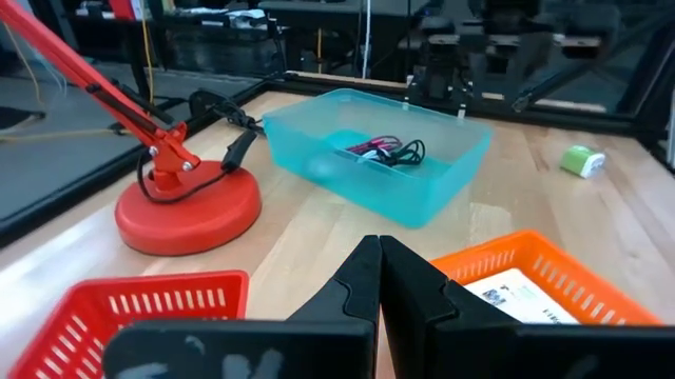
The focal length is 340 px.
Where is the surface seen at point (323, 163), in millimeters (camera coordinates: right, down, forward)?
(-21, -35, 408)

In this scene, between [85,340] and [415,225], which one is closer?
[85,340]

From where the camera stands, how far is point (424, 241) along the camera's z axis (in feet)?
1.157

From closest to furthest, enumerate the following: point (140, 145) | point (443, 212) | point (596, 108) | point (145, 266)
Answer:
point (145, 266) < point (443, 212) < point (140, 145) < point (596, 108)

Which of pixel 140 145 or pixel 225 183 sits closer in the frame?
pixel 225 183

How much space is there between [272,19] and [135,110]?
846 millimetres

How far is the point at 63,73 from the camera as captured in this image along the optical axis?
12.50 inches

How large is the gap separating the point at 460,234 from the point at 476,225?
27 millimetres

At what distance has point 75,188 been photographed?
0.383 meters

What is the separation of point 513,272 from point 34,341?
1.038 feet

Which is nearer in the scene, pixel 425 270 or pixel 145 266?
pixel 425 270

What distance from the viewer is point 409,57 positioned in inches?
37.81

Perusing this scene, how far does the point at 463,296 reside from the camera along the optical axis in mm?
66

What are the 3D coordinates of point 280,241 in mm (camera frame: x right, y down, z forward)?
(-61, 49, 345)

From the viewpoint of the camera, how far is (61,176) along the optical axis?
6.219 ft

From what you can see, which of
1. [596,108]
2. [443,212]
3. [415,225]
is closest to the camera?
[415,225]

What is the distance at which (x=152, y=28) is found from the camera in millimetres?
1990

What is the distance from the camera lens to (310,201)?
0.404 metres

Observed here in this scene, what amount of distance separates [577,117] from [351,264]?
0.727 metres

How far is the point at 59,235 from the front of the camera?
337mm

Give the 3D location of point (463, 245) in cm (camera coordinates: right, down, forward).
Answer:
(12.6, 5.4, 34.8)

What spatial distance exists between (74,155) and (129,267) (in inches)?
92.94

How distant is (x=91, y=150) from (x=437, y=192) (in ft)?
8.272
